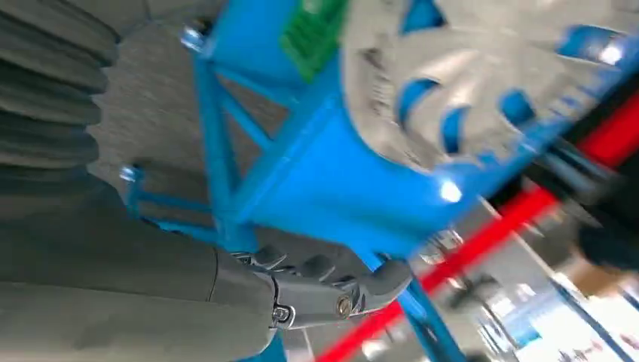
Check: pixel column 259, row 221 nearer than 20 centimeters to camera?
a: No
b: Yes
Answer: a
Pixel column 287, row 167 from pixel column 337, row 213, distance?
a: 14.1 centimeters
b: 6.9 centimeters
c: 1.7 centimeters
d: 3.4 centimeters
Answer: a
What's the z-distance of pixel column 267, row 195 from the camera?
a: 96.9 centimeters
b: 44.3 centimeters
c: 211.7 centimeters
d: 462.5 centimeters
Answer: b
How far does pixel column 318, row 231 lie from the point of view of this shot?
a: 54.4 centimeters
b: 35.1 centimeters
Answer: a
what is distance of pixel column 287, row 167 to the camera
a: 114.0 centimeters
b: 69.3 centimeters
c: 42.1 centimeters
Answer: c
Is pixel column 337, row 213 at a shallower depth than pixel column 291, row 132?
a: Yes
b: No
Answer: b
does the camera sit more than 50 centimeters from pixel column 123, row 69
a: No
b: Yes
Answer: b
